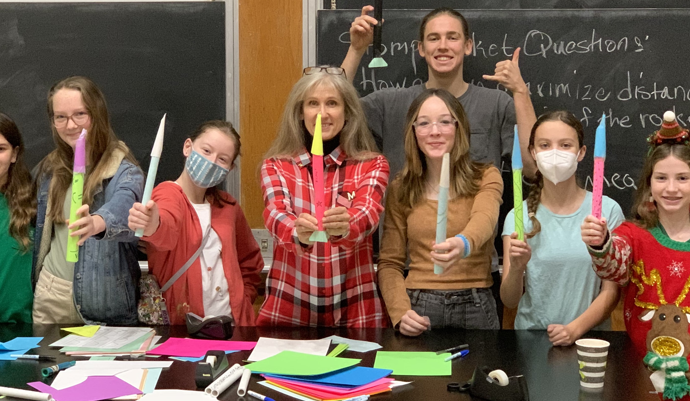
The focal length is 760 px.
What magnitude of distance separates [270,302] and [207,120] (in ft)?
3.56

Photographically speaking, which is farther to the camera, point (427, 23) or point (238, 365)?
point (427, 23)

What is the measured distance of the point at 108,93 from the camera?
3.46m

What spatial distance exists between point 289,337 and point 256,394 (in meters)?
0.51

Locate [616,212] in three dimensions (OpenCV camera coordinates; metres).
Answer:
(0.96, 0.04, 2.71)

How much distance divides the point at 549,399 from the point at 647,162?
3.68 ft

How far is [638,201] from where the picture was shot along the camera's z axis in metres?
2.65

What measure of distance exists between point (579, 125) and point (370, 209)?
0.83 meters

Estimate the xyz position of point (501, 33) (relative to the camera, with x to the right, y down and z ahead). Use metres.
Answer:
(0.71, -0.76, 3.44)

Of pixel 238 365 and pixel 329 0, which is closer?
pixel 238 365

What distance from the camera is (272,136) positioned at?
351 cm

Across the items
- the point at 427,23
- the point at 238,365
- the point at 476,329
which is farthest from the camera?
the point at 427,23

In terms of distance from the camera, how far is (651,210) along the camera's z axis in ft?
8.52

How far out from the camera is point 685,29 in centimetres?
340

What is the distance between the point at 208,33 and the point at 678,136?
203cm

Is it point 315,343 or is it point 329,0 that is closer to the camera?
point 315,343

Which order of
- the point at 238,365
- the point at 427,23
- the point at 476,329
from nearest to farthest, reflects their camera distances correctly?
1. the point at 238,365
2. the point at 476,329
3. the point at 427,23

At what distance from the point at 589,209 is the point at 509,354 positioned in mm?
753

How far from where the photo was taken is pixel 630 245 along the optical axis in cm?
253

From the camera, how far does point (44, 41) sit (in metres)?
3.44

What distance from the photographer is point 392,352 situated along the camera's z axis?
2207mm

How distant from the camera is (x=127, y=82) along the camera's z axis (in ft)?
11.3

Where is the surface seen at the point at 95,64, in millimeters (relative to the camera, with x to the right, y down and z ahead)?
(-1150, -627, 3446)
